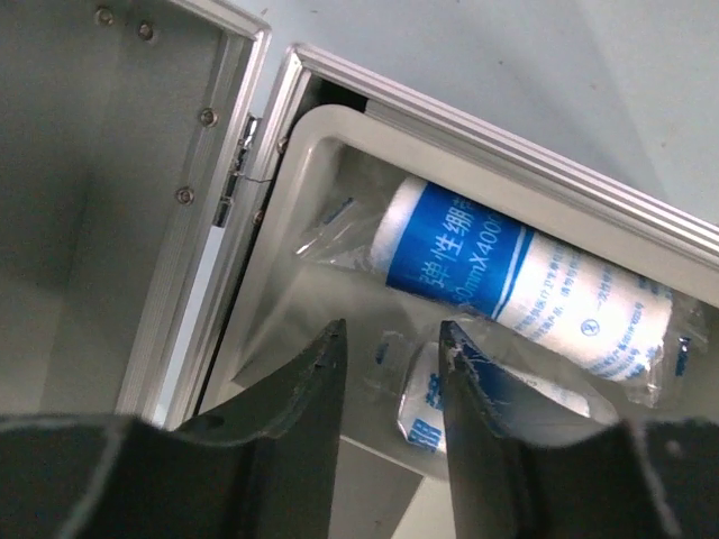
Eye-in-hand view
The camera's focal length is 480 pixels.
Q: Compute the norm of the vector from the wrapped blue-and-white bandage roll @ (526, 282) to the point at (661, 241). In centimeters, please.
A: 3.4 centimeters
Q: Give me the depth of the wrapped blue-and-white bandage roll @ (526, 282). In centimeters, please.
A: 12.6 centimeters
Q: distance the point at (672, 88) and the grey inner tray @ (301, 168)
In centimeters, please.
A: 17.5 centimeters
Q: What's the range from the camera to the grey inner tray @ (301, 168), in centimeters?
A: 13.2 centimeters
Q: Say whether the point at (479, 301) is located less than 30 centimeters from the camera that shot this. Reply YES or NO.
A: YES
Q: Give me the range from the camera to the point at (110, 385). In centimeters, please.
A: 15.5 centimeters
